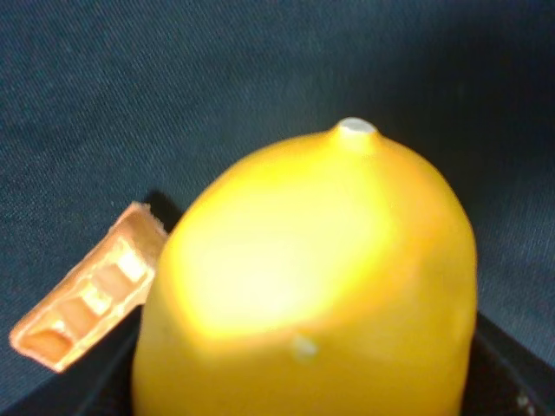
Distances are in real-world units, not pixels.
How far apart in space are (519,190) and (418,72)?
6.5 centimetres

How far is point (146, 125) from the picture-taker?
0.827ft

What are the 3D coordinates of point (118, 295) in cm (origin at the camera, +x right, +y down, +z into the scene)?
(-6.7, 3.9, 22.5)

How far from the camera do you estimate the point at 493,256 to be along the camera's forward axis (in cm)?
22.7

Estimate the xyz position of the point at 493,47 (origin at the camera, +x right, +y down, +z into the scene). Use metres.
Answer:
(0.090, -0.066, 0.222)

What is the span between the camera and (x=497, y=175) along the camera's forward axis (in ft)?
0.74

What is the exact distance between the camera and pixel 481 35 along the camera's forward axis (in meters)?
0.22

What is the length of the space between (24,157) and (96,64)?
59mm

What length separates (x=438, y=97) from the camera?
8.93 inches

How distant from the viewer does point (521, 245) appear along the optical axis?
22.5 centimetres

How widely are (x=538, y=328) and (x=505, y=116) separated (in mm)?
90

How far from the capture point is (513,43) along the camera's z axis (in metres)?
0.22

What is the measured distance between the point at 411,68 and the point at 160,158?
0.397 ft

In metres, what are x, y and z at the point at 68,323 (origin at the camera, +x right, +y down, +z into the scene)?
(-0.090, 0.051, 0.230)

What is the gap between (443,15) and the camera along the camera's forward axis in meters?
0.23

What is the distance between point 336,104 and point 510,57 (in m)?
0.07

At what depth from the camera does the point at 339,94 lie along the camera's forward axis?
23.6 cm

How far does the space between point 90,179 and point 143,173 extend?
0.03 metres
